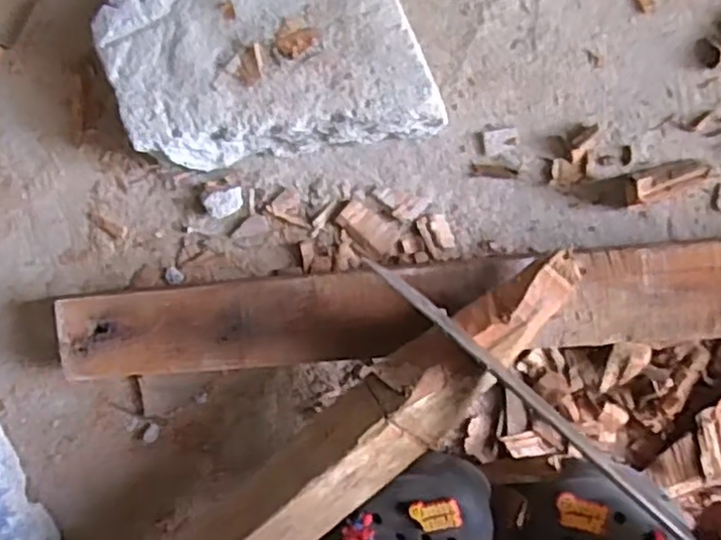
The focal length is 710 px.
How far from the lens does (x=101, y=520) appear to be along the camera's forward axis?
1.811 ft

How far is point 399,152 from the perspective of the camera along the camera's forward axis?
515mm

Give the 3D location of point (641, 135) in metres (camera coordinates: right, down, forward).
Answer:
(0.190, -0.092, 0.499)

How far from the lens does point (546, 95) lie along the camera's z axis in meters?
0.503

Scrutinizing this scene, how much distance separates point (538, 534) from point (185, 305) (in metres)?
0.308

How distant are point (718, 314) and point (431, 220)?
19.0 centimetres

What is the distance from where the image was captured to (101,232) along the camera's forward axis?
0.538 meters

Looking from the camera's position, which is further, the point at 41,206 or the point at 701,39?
the point at 41,206

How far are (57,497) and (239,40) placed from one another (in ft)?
1.250

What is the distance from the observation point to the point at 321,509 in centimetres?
44.7

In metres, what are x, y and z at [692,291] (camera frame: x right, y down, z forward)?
(0.204, 0.013, 0.456)

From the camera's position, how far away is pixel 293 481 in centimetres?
43.3

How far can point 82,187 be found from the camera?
538 mm

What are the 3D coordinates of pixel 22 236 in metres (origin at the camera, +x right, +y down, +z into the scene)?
(-0.271, -0.027, 0.548)

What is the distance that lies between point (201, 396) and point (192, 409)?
0.012 metres

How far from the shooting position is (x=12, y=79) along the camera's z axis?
1.777 feet

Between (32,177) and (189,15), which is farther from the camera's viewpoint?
(32,177)

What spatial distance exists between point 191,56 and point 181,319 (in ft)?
0.594

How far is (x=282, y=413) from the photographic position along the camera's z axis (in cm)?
53.4

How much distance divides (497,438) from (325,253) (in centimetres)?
17.9

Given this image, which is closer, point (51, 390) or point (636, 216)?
point (636, 216)
